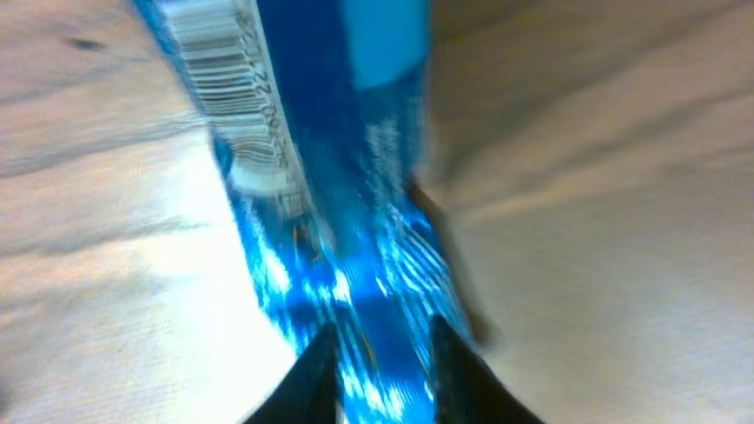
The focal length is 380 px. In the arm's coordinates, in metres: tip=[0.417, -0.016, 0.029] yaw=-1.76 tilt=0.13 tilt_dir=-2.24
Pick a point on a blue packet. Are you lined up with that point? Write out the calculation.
Blue packet: pixel (299, 70)
Going straight down, the gripper lands at: (363, 280)
Offset right in the image ≈ -0.015 m
Offset up in the image ≈ 0.062 m
Image right, in the arm's axes = (cos(yaw), sin(yaw)) = (cos(-1.76), sin(-1.76)) = (-0.188, -0.982)
Image up, in the arm's axes = (-sin(yaw), cos(yaw)) = (0.982, -0.188)
Move = offset right · image right + offset up · image up = -0.015 · (-0.188, -0.982) + 0.062 · (0.982, -0.188) = (0.064, 0.003) m
Goal = tip + move = (0.417, -0.016) + (0.064, 0.003) = (0.481, -0.013) m
Length of the move = √(0.064² + 0.003²) = 0.064 m
Lined up (within 0.02 m)? 0.064 ≥ 0.02, so no
